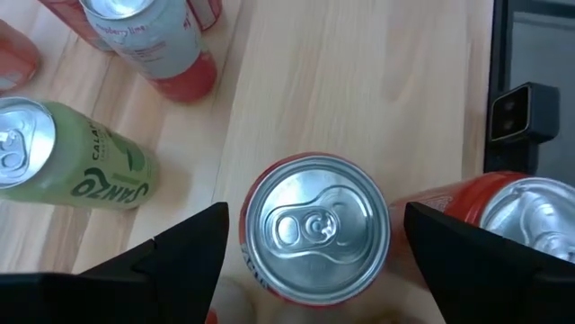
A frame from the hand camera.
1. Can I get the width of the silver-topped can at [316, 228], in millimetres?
~53 mm
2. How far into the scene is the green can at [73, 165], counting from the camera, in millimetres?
~173 mm
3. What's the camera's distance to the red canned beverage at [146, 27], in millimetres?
~196 mm
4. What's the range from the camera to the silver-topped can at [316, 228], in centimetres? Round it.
~10 cm
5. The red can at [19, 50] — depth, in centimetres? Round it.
~28 cm
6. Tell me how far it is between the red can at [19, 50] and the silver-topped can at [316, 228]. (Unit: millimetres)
~354 mm
